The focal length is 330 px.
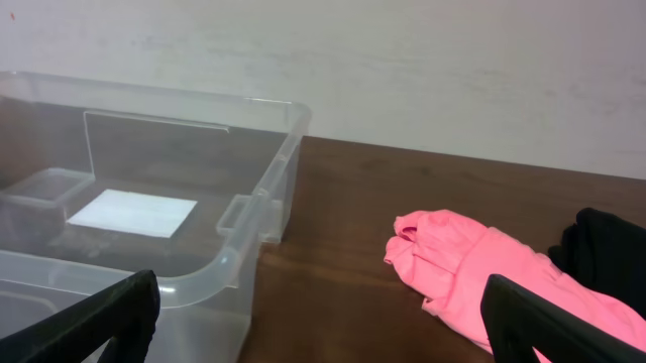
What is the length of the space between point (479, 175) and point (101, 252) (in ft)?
1.741

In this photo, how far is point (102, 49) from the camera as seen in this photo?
2.002ft

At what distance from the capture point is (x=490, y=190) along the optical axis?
0.498 meters

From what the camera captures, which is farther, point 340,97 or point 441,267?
point 340,97

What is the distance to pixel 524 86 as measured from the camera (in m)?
0.530

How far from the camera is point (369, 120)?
1.959ft

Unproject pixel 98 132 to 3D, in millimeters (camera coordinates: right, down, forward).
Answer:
(-299, -64, 438)

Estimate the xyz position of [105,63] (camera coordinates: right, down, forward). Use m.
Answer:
(-0.411, -0.225, 0.621)

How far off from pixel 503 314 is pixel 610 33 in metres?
0.603

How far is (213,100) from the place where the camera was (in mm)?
390

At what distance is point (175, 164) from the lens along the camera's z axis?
424 mm

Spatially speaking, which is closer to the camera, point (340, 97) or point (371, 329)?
point (371, 329)

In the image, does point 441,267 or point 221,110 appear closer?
point 441,267

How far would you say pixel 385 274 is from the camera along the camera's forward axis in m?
0.335

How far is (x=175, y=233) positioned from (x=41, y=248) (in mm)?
123

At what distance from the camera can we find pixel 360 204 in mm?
443

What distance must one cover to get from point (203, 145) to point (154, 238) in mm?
125

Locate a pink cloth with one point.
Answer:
[485,272]
